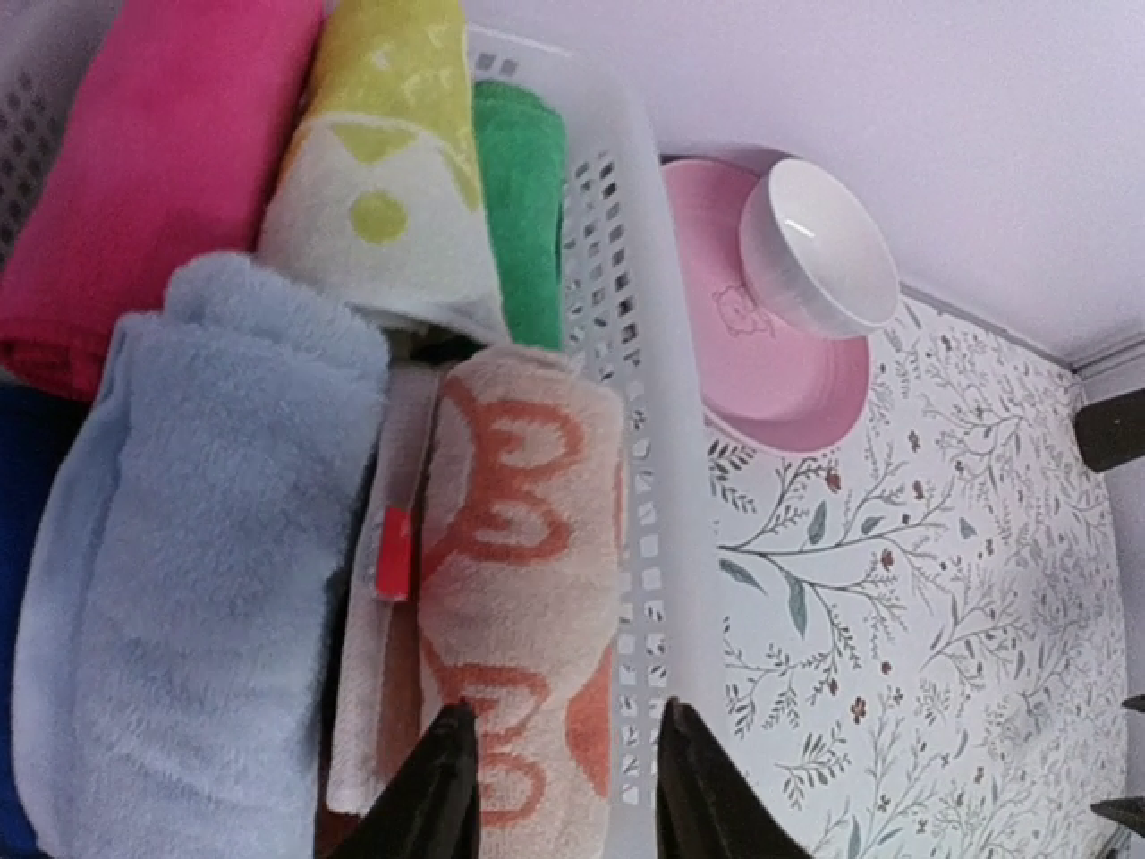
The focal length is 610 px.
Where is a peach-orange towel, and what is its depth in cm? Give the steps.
Pixel: (523, 532)
Endpoints: (421, 599), (618, 608)
Size in the image = √((618 - 421)² + (608 - 599)²) = 197 px
Physical size ≈ 4.6 cm
Depth = focal length × physical size / size in the image = 610 × 4.6 / 197 = 14.2 cm
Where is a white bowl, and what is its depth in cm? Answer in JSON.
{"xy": [793, 263], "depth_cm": 30.4}
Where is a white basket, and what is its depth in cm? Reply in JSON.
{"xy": [630, 339], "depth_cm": 21.1}
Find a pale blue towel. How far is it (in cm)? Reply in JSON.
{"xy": [220, 460], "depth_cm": 11.1}
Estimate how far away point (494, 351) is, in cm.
14.3
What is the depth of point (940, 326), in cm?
50.2
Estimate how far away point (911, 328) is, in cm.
47.4
